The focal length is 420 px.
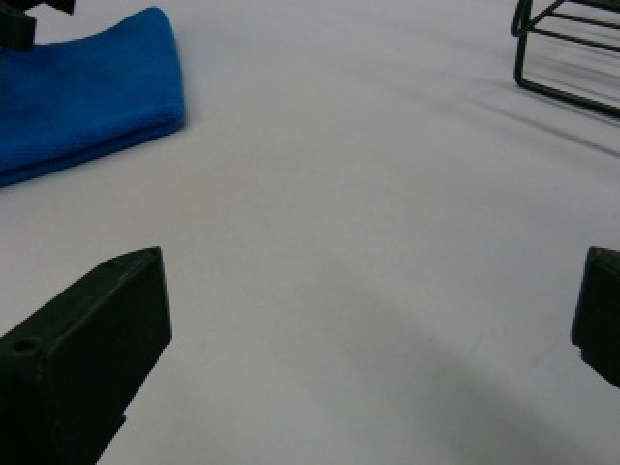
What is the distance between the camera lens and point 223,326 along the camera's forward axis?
6.93 inches

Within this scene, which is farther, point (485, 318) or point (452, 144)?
point (452, 144)

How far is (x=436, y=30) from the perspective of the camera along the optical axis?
288 millimetres

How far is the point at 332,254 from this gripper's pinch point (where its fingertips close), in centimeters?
7.5

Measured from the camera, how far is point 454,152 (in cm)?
21.0

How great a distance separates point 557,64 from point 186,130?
228 mm

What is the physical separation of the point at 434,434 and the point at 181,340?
0.345 ft

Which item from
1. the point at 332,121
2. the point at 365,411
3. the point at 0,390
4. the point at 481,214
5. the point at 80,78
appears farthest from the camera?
the point at 80,78

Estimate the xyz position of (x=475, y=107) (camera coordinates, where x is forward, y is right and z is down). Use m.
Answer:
(0.228, 0.092, -0.069)

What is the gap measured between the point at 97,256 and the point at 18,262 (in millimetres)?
48

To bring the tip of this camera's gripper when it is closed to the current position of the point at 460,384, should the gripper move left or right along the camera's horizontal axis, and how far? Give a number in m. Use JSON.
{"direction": "right", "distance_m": 0.037}

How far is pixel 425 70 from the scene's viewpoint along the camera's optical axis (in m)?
0.260

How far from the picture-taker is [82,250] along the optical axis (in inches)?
8.85

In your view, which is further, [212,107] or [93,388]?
[212,107]

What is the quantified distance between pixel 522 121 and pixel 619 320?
166 mm

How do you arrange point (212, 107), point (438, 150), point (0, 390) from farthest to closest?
point (212, 107), point (438, 150), point (0, 390)

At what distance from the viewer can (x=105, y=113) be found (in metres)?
0.280

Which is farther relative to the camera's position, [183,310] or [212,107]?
[212,107]

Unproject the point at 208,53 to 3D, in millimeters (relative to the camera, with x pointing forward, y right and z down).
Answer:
(339, -81, -143)

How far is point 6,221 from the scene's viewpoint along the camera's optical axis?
25.5 centimetres

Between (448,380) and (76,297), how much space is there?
0.387 ft

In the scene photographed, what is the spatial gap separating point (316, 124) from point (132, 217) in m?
0.116

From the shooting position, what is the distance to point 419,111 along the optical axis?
9.29 inches

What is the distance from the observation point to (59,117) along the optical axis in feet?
0.945

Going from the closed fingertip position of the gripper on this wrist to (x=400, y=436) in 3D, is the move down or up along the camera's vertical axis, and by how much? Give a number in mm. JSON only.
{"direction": "down", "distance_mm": 60}

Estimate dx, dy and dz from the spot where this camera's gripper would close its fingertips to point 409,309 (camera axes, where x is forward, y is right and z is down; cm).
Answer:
(5.0, 2.5, 2.3)

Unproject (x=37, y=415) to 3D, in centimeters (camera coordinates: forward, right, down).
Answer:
(5.9, -3.7, 2.5)
